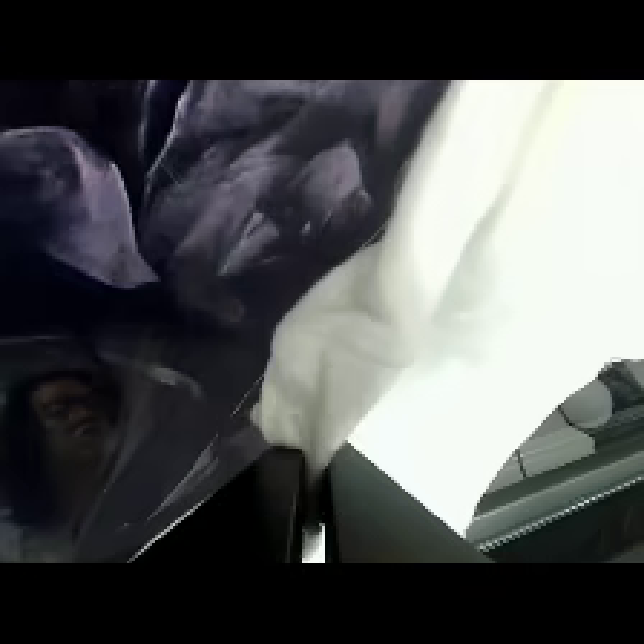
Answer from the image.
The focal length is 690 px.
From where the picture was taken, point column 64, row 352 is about 165 mm away.
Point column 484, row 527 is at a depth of 385 mm.
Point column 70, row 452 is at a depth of 185 mm.
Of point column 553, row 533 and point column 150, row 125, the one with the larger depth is point column 553, row 533.
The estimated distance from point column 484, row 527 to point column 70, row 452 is 270 mm.
